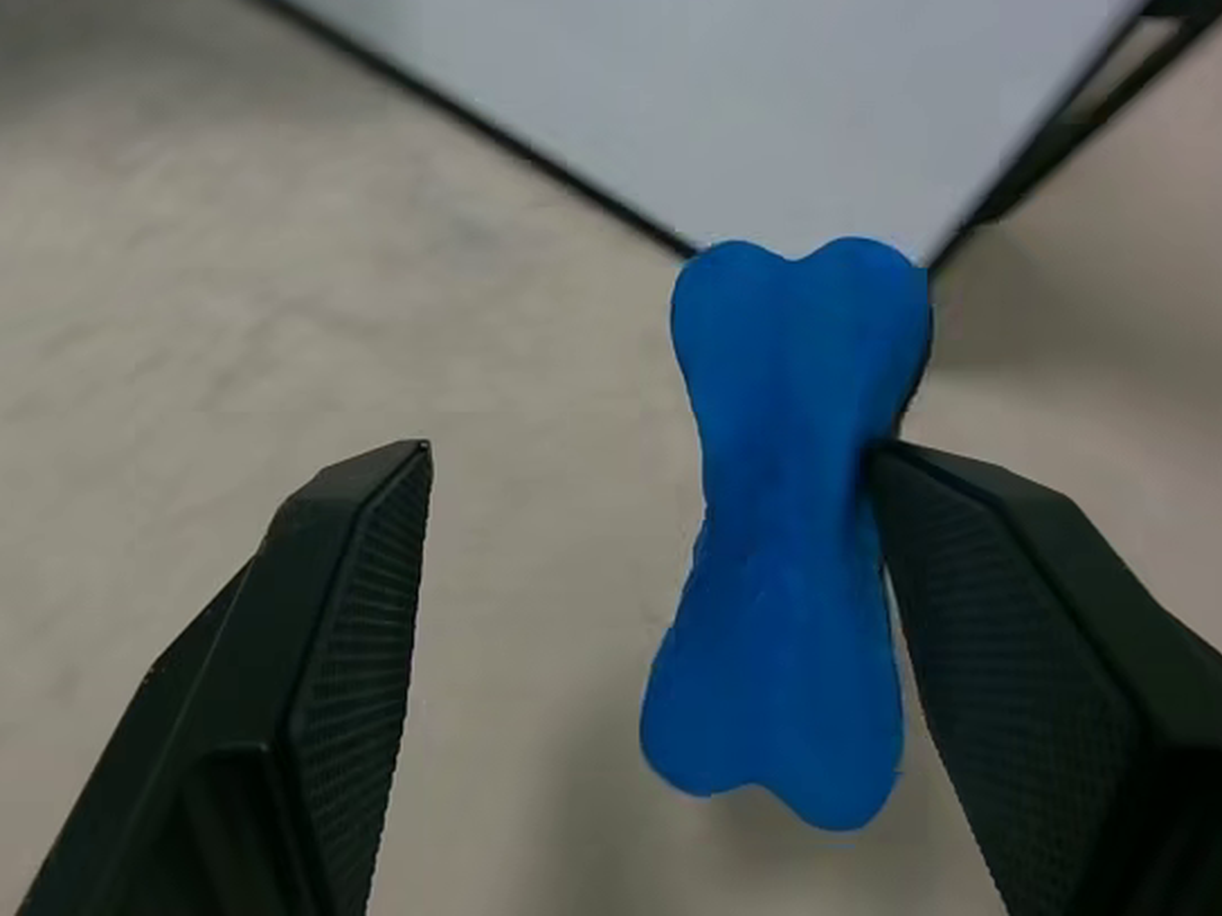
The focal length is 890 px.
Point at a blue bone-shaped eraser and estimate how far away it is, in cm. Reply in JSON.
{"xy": [788, 532], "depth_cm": 10.5}
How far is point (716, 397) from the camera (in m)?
0.110
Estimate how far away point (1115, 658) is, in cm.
6.3
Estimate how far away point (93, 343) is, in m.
0.195
